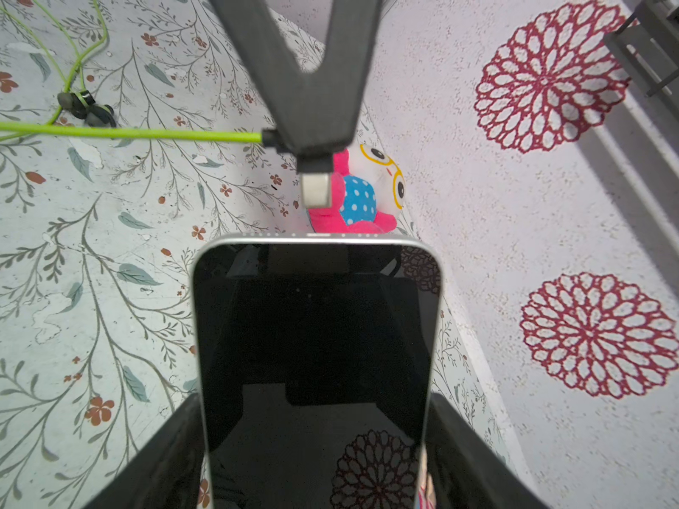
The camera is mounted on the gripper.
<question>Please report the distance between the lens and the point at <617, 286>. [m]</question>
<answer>0.447m</answer>
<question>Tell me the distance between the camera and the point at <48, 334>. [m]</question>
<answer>0.170m</answer>
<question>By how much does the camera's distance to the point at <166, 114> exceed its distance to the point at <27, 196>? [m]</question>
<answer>0.108m</answer>
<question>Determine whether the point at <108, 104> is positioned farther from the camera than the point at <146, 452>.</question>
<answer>yes</answer>
